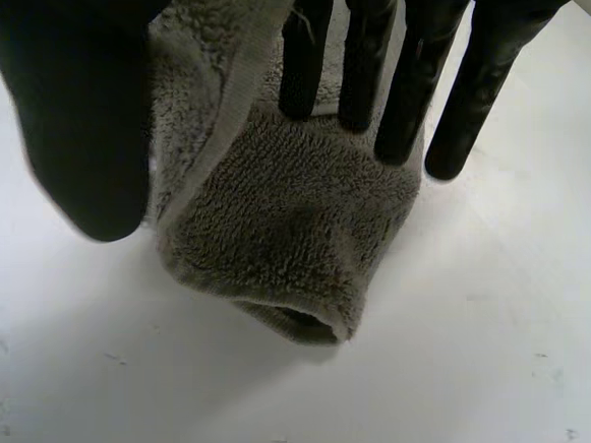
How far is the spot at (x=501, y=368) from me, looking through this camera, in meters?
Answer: 0.184
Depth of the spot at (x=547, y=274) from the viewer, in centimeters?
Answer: 23.0
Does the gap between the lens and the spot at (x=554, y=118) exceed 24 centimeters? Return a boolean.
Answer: True
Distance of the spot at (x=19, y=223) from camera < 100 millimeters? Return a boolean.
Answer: False
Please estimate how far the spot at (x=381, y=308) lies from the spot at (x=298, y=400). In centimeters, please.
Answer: 5.6
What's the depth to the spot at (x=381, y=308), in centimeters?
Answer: 17.7
